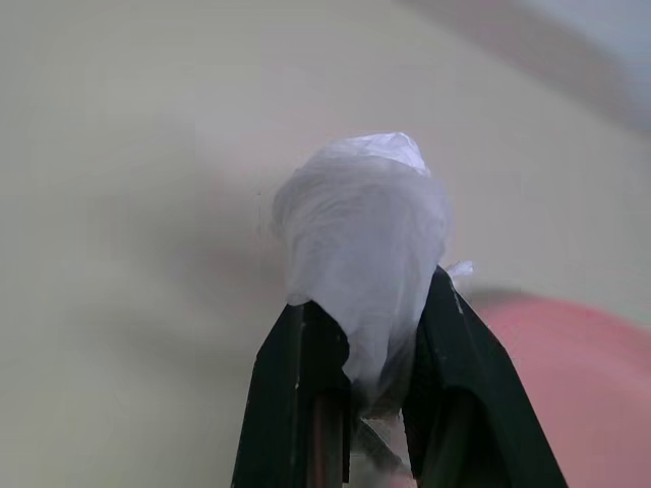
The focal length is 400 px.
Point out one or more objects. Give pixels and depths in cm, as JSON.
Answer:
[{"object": "crumpled white wad", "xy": [363, 225], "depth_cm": 6.6}]

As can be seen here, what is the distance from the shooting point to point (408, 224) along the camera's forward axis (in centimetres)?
6.7

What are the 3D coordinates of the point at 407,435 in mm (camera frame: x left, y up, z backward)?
(-15, -34, -70)

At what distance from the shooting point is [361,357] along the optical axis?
6.1 centimetres

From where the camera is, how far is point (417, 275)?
2.54 inches

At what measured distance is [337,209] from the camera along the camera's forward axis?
0.228ft

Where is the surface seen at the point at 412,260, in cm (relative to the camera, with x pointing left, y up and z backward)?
(-1.5, -0.3, -6.5)

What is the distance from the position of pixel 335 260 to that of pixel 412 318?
1.5 cm

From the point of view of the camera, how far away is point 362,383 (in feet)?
0.21

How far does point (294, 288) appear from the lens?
65mm

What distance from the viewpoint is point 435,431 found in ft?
0.20

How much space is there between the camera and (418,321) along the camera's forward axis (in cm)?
6.3

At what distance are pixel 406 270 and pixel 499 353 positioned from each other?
19 millimetres
